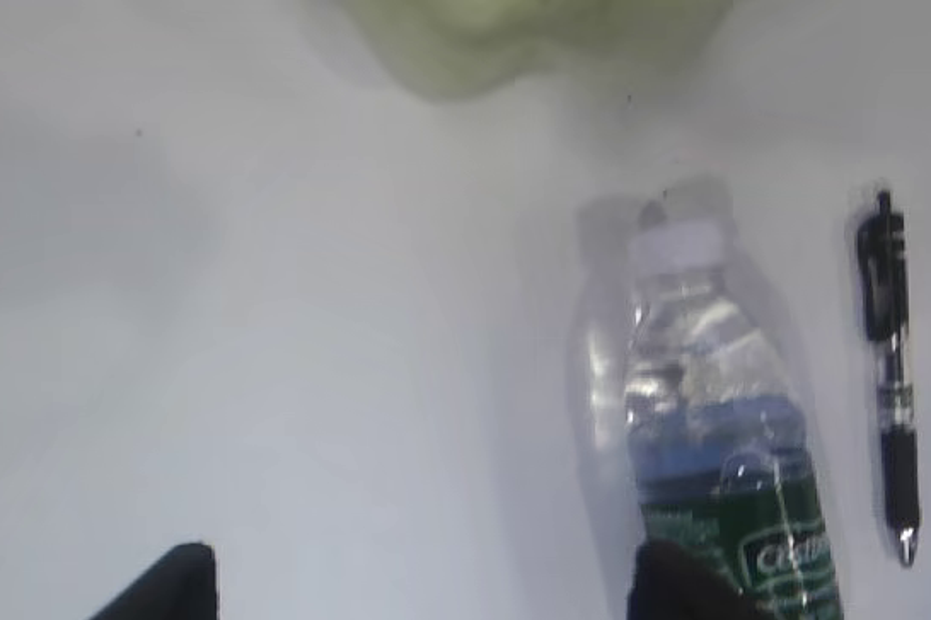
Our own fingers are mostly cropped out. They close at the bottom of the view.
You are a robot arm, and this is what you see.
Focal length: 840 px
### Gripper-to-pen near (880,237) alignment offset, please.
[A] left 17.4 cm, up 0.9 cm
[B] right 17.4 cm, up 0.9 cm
B

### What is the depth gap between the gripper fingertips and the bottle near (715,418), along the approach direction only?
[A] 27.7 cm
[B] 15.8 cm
B

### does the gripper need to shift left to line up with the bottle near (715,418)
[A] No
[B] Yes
A

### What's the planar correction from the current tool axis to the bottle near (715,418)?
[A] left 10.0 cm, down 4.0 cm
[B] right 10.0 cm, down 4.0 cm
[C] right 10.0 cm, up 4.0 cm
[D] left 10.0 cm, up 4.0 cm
B

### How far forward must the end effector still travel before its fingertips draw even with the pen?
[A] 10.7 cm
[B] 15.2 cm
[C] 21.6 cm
C

